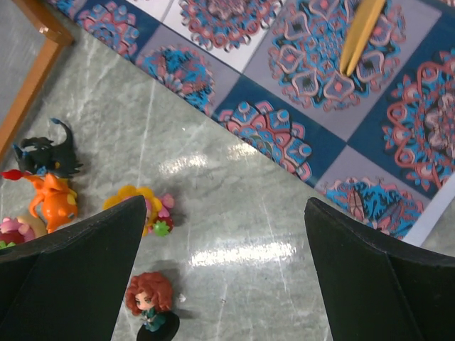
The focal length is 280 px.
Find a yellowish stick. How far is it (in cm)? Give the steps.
Location: (358, 32)
Edges: (348, 30), (368, 39)
Apparent span = sqrt((368 - 348)^2 + (39 - 30)^2) = 22 px
Real span: about 1.8 cm
Depth = focal length * real span / apparent span = 280 * 1.8 / 22 = 22.9 cm
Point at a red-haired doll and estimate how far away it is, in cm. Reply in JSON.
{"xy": [149, 298], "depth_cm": 28.0}
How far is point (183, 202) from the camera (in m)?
0.297
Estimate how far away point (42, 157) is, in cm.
32.1
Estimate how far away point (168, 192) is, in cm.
30.5
